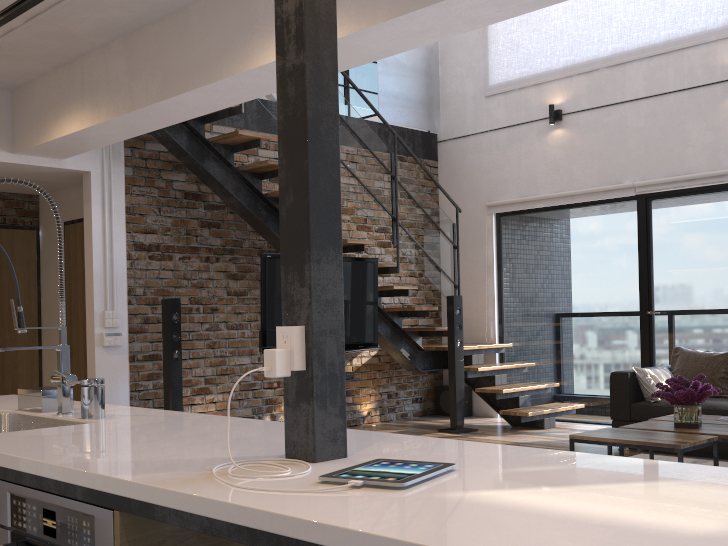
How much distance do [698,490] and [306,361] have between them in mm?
828

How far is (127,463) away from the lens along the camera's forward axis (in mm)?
1944

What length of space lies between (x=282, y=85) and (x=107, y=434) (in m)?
1.14

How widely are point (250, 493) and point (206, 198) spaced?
19.5 ft

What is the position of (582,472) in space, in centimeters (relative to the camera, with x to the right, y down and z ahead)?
(42, 38, 169)

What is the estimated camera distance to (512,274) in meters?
8.78

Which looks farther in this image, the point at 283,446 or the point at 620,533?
the point at 283,446

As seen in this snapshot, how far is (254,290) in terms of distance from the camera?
7621 millimetres

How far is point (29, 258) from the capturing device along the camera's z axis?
804cm

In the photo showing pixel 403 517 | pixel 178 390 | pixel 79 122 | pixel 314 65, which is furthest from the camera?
pixel 178 390

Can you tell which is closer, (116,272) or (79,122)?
(79,122)

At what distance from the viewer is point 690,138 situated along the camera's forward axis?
7.44 m

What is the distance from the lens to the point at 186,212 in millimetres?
7187

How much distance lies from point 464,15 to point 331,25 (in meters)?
1.76

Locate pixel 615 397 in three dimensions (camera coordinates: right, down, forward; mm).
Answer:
(1861, 922, 6513)

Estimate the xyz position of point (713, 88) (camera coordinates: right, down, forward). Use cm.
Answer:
(286, -150, 732)

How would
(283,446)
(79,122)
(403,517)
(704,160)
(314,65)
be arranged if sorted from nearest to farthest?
(403,517), (314,65), (283,446), (79,122), (704,160)

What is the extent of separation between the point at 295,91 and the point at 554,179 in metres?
6.73

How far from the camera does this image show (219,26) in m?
4.48

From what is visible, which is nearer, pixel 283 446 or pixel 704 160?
pixel 283 446

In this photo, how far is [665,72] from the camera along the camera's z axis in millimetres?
7621

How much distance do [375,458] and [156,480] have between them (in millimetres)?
479

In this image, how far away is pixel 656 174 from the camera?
765 centimetres
